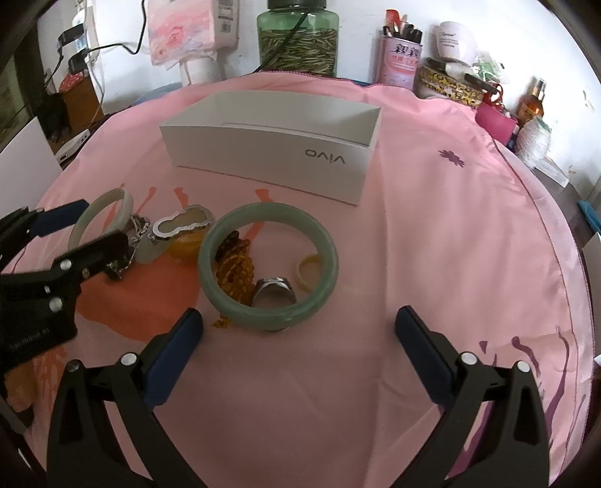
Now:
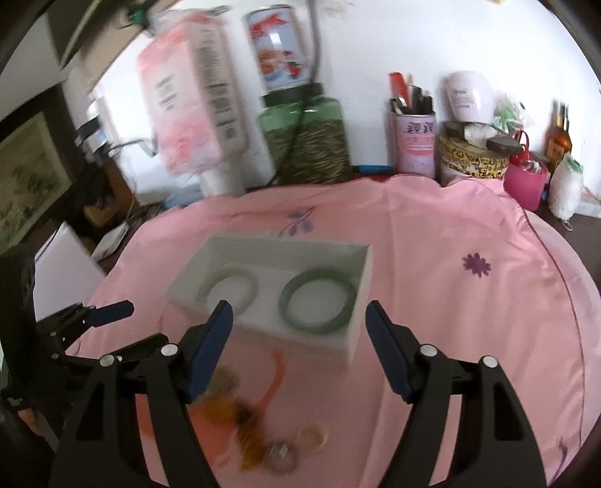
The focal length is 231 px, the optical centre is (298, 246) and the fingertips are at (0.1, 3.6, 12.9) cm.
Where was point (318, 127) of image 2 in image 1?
[316, 29]
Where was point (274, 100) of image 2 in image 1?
[278, 4]
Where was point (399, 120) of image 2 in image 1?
[389, 41]
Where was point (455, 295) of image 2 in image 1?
[435, 168]
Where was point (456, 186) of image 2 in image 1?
[433, 101]
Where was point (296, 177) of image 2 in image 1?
[284, 69]
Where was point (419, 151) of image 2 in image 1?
[402, 69]
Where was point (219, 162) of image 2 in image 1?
[210, 49]
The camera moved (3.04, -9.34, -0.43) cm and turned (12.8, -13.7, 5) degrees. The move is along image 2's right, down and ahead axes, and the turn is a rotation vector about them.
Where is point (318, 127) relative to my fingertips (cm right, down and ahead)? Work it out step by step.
Same point in image 1: (316, 29)
Lens distortion: too large to triangulate
Depth by eye ≈ 25.4 cm
Right of the camera ≈ 2.5 cm
Down from the camera ≈ -14.5 cm
From the fingertips = (right, down, depth) − fingertips = (2.5, -14.5, 25.4) − (0.1, 3.6, 12.9) = (2.4, -18.1, 12.5) cm
Between the fingers? no
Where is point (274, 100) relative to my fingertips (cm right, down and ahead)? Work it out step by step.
Same point in image 1: (278, 4)
Lens distortion: too large to triangulate
Depth by eye ≈ 24.4 cm
Right of the camera ≈ -3.0 cm
Down from the camera ≈ -18.0 cm
From the fingertips = (right, down, depth) − fingertips = (-3.0, -18.0, 24.4) − (0.1, 3.6, 12.9) = (-3.1, -21.6, 11.5) cm
Between the fingers? no
